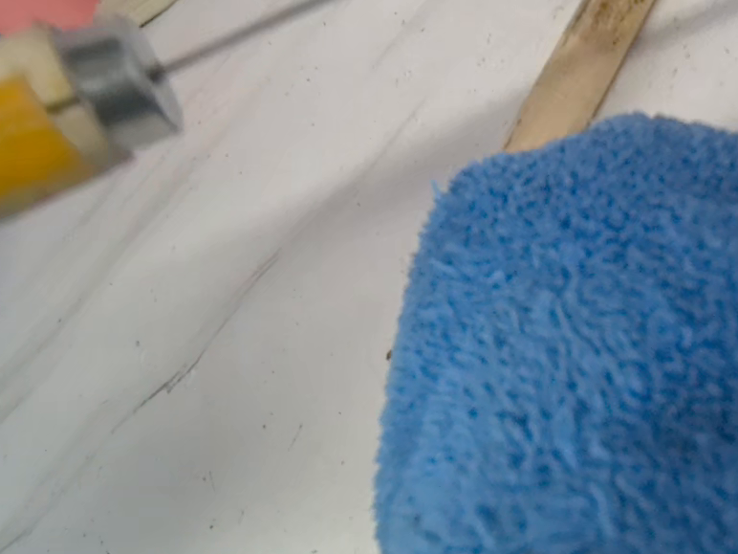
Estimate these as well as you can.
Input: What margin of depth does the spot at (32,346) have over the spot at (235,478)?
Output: 0.214 meters
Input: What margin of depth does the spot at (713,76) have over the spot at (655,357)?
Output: 0.142 meters
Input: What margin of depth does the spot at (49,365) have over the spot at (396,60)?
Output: 0.159 meters
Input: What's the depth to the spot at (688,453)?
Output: 0.054 meters
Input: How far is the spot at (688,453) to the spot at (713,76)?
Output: 0.187 meters
